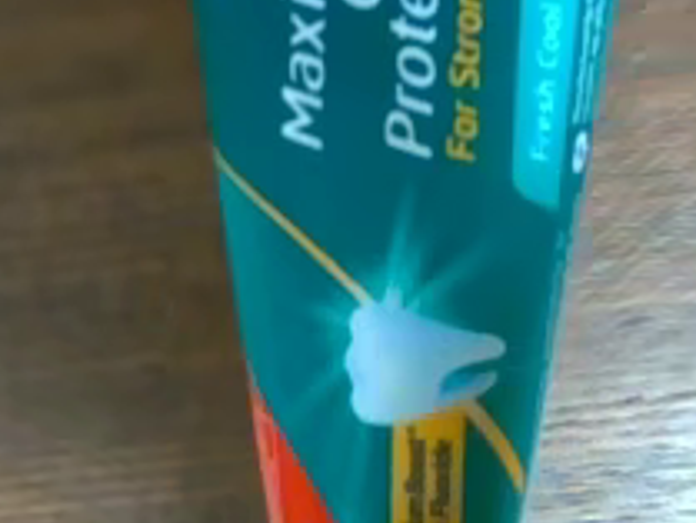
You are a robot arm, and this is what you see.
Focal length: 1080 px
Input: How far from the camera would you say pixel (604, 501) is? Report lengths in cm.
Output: 11.1 cm.
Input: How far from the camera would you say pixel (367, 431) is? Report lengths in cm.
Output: 7.1 cm.
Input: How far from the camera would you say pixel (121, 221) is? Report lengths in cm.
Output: 10.4 cm.
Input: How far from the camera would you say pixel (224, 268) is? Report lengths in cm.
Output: 10.5 cm.
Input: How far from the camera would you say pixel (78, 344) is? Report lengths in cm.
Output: 10.8 cm.
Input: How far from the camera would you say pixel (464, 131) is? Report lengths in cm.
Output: 6.8 cm.
